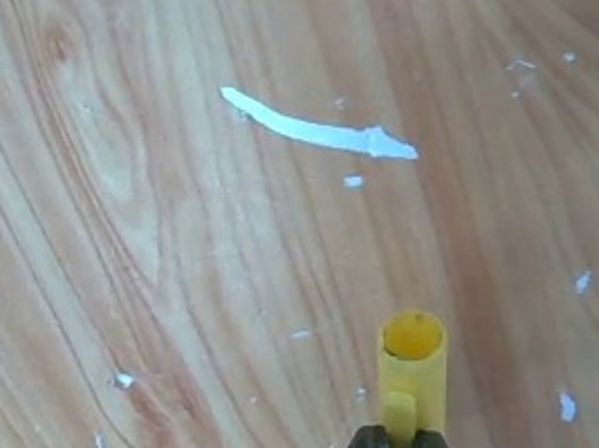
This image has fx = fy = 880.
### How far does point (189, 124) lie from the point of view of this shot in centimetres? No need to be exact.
15 centimetres

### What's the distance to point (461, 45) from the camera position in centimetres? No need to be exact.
15 centimetres

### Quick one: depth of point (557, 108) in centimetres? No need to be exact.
15 centimetres

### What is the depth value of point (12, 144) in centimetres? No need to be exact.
16 centimetres

